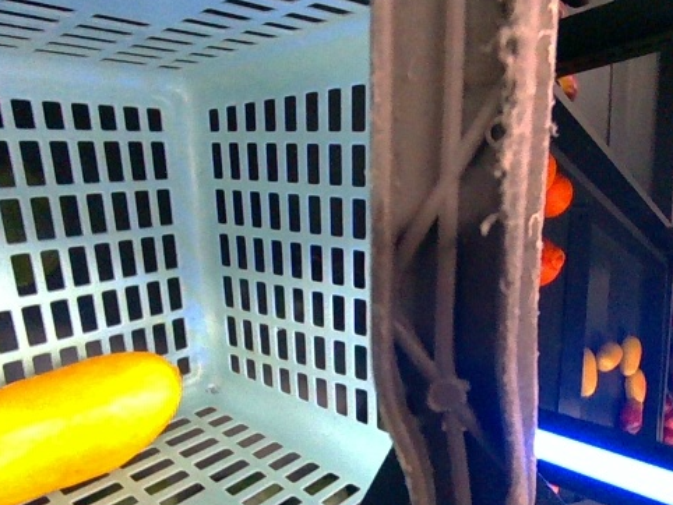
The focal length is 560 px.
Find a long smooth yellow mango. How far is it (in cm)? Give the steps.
Position in the image: (66, 426)
Endpoints: (45, 375), (82, 480)
Apparent size = sqrt((82 - 45)^2 + (480 - 375)^2) = 111 px
True size: about 5.5 cm
Depth = focal length * true size / apparent size = 560 * 5.5 / 111 = 27.7 cm
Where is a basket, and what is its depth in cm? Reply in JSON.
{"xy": [165, 144], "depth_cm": 31.5}
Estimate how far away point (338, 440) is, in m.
0.32
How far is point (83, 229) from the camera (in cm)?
28.9
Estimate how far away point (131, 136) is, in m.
0.30
